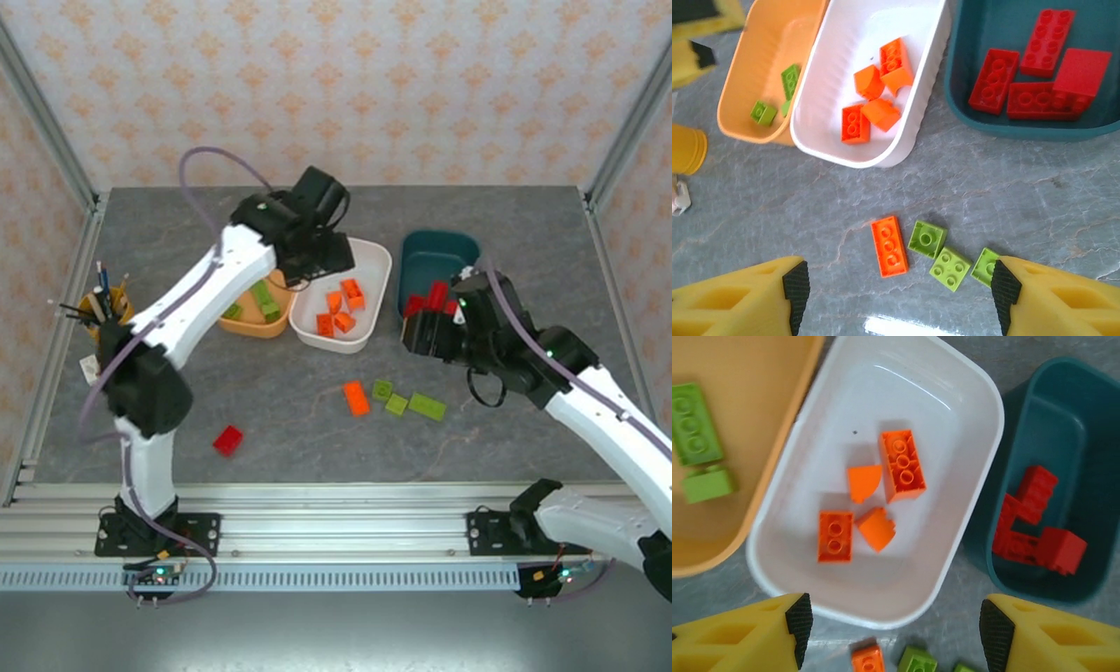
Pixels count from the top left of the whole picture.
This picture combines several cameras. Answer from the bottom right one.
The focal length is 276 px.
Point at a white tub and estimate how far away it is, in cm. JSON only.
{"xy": [903, 385], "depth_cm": 28.5}
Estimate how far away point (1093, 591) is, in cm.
29.7
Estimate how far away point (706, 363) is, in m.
0.235
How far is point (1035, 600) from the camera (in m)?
0.272
